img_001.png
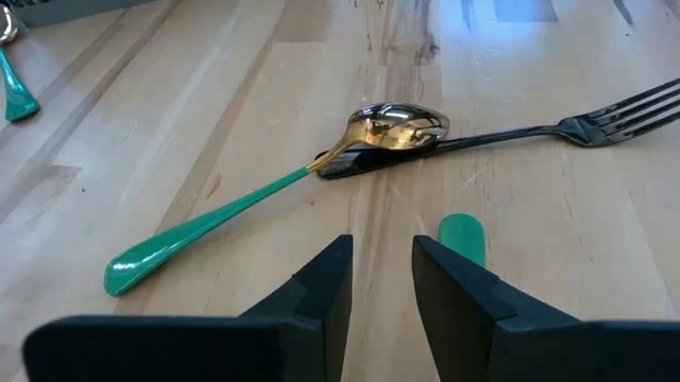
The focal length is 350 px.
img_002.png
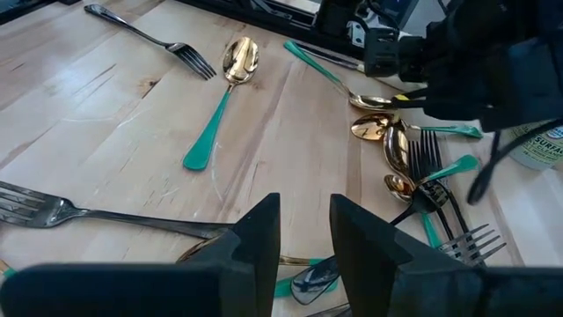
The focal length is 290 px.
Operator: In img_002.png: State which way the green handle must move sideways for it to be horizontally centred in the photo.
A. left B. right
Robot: B
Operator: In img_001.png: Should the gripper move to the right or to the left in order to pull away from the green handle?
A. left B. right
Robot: A
